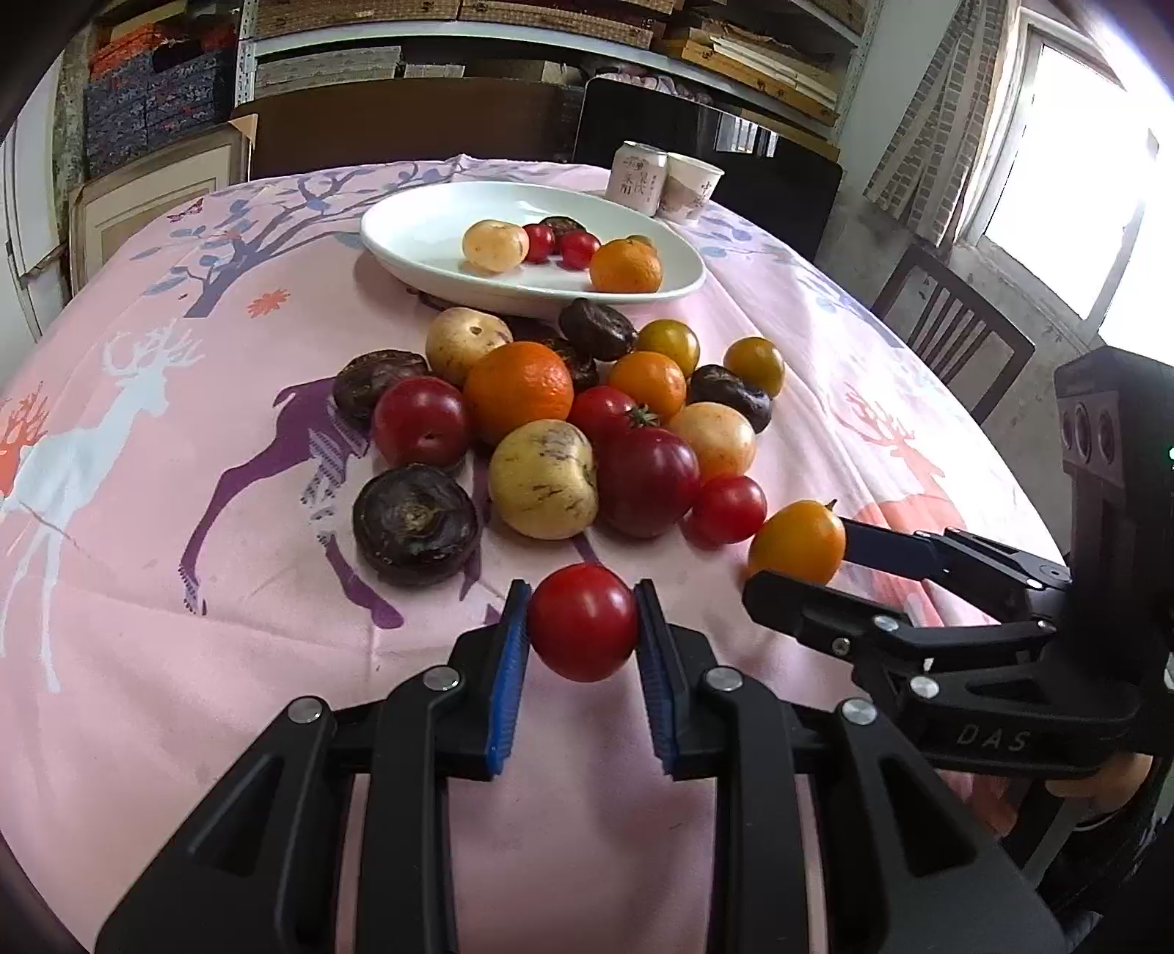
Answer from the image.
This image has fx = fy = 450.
Suppose something hits the red tomato @ [580, 614] on the side opposite the dark brown fruit @ [373, 372]. Does the red tomato @ [580, 614] move left or right in the image? -> left
To make the paper cup @ [690, 183] as far from the camera as the dark brown fruit @ [373, 372], which way would the paper cup @ [690, 183] need to move, away from the camera or toward the camera? -> toward the camera
After a horizontal flip of the image, would the paper cup @ [690, 183] sit on the left side of the dark brown fruit @ [373, 372]? -> yes
